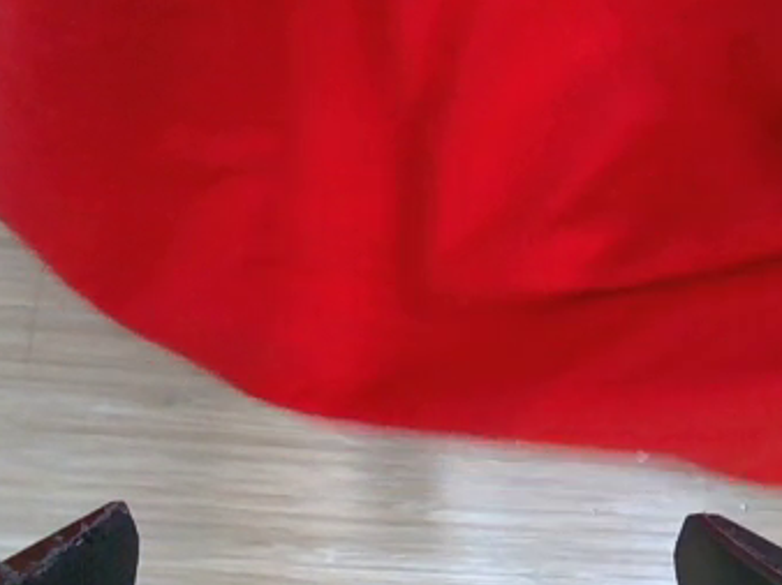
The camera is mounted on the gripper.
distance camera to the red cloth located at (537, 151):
32.0 centimetres
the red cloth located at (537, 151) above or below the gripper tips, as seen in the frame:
above
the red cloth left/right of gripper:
right
